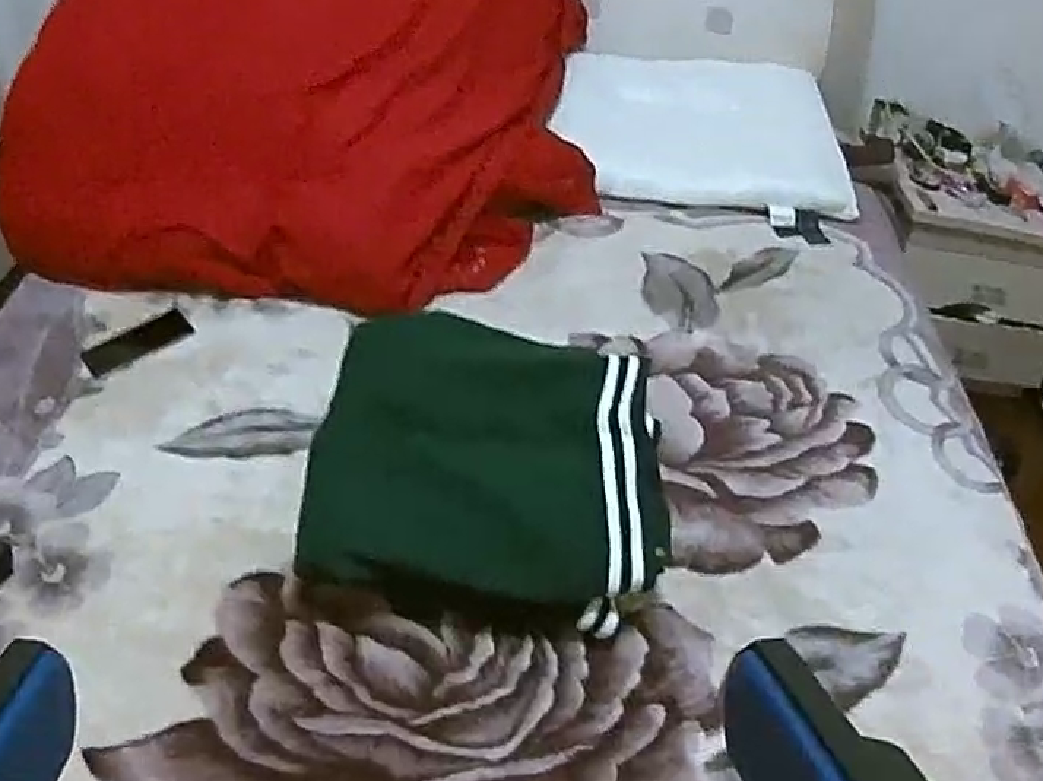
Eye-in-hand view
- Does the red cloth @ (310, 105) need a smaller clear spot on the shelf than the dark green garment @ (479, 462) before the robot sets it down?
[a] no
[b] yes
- a
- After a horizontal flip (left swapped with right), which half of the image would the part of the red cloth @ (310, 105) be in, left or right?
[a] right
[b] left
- a
